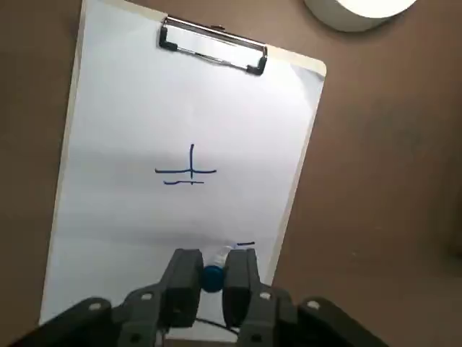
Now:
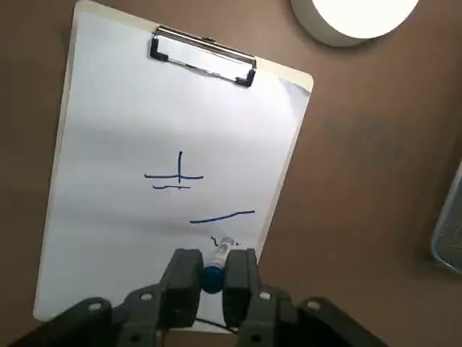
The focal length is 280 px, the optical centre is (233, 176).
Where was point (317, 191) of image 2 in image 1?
[336, 184]
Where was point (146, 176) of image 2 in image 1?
[156, 170]
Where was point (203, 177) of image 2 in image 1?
[216, 171]
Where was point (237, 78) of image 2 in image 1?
[248, 66]
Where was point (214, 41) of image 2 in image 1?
[223, 29]
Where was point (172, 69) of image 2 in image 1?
[182, 58]
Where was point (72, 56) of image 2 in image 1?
[79, 48]
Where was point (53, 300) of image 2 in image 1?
[58, 310]
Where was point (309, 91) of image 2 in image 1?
[323, 76]
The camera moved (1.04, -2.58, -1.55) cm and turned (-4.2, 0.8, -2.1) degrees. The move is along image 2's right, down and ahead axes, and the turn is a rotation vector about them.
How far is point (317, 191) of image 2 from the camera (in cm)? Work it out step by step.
In image 1: (336, 184)
Lens distortion: small
Without the rotation = (336, 184) rotated by (4.2, -0.8, 2.1) degrees = (332, 167)
Disparity in y = 167 - 191 = -24 px
Pixels from centre = 167 - 176 = -9 px
Depth = (focal length * move down - pixels from centre * move ahead) / disparity = (280 * (-2.58) - (-9) * (-1.55)) / (-24) = (-722.4 - 13.95) / (-24) = -736.35 / (-24) = 30.7 cm
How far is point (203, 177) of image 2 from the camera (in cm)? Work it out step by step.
In image 1: (216, 171)
Lens distortion: small
Without the rotation = (216, 171) rotated by (4.2, -0.8, 2.1) degrees = (213, 150)
Disparity in y = 150 - 177 = -27 px
Pixels from centre = 150 - 176 = -26 px
Depth = (focal length * move down - pixels from centre * move ahead) / disparity = (280 * (-2.58) - (-26) * (-1.55)) / (-27) = (-722.4 - 40.3) / (-27) = -762.7 / (-27) = 28.2 cm
